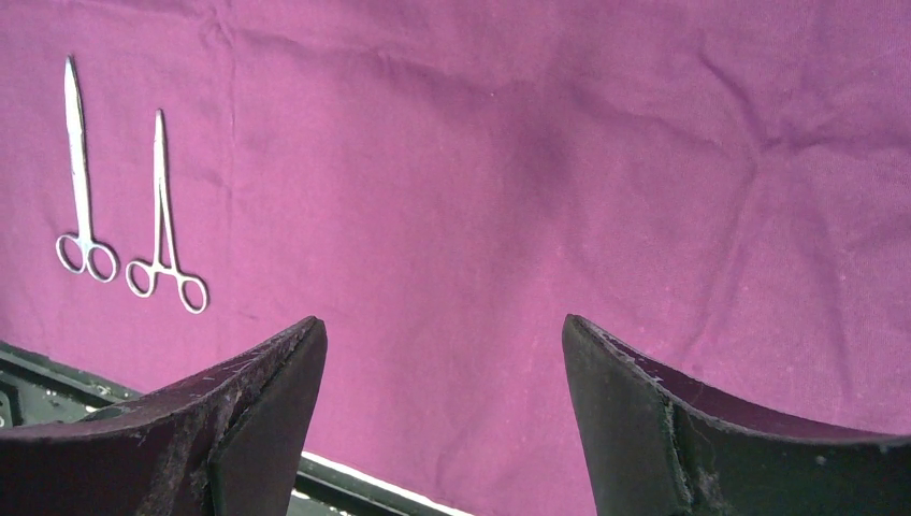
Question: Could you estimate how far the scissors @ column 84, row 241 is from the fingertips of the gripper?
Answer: 341 millimetres

